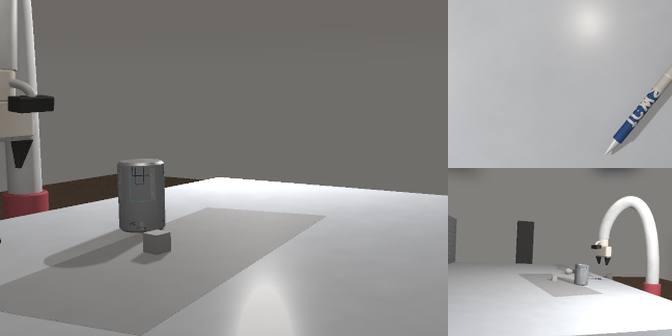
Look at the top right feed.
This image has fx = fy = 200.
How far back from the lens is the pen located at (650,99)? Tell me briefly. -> 17.2cm or so.
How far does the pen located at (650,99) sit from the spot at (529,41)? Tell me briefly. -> ~12.1cm
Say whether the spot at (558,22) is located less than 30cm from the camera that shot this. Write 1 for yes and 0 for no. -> 1
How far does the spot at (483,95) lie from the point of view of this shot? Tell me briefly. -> Close to 20.1cm.
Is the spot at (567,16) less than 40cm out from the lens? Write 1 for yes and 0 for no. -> 1
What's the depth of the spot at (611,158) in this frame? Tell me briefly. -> Around 18.9cm.
